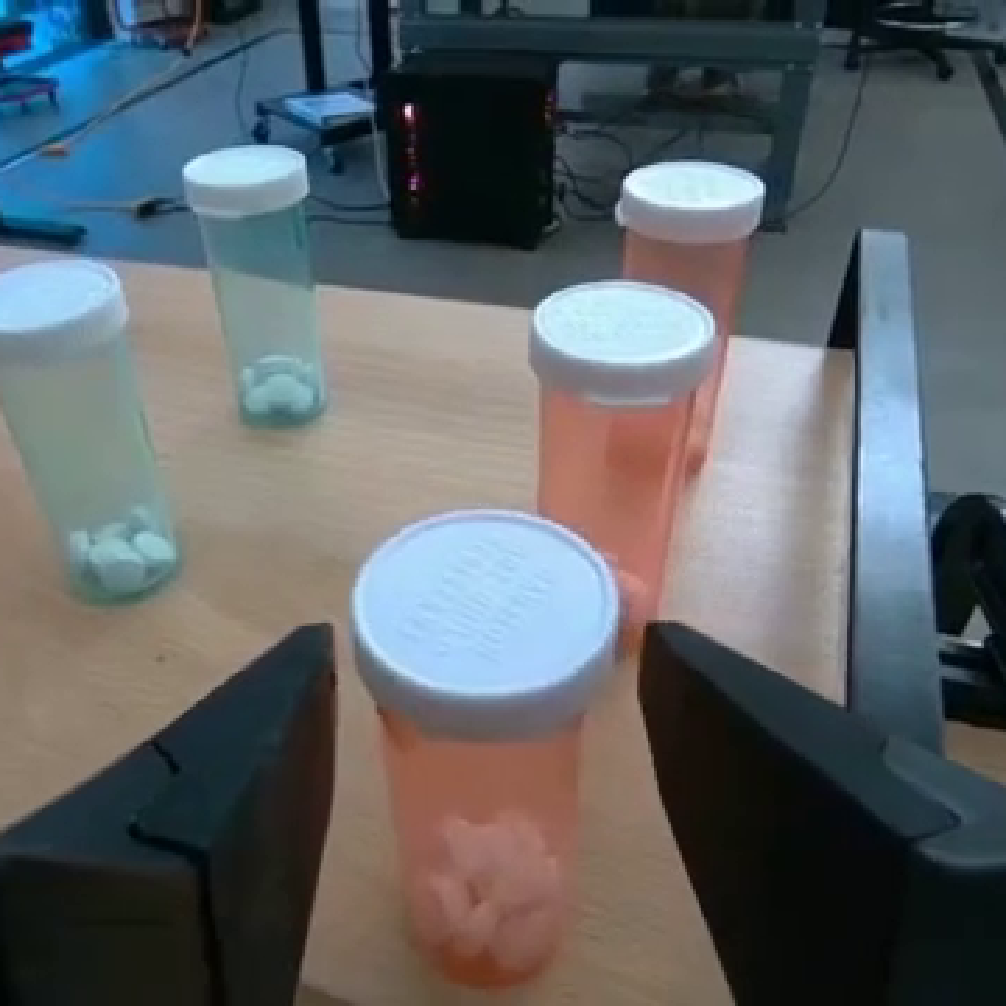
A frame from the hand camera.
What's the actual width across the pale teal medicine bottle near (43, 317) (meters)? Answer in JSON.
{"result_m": 0.023}
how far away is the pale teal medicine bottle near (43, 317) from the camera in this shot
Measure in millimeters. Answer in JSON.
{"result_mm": 143}
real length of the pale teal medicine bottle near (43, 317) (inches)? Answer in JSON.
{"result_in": 2.5}
